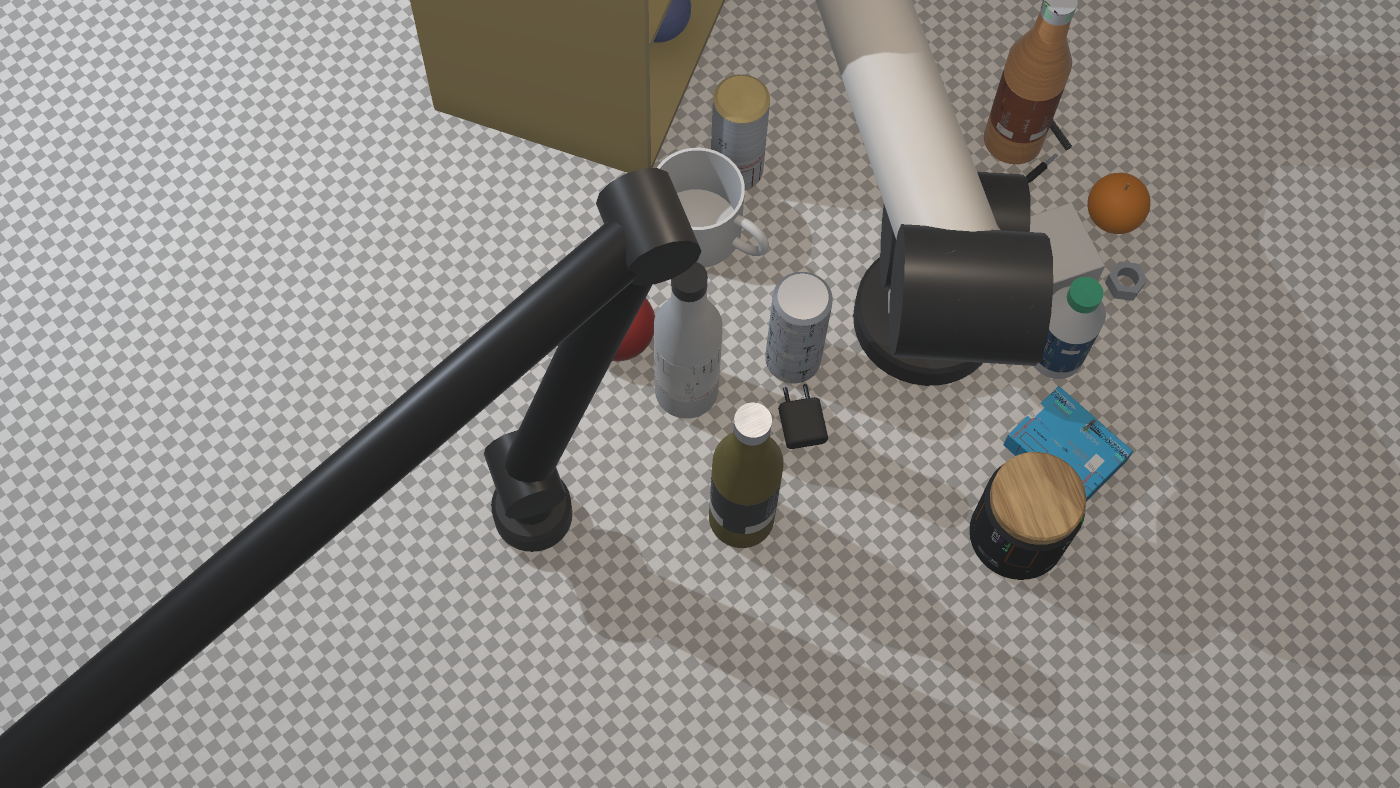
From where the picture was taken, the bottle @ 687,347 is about 1.50m away.
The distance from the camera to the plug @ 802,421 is 1.61m.
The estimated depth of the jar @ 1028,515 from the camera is 1.49m.
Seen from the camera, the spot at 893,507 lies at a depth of 1.60m.
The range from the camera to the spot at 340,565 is 1.57m.
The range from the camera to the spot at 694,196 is 1.72m.
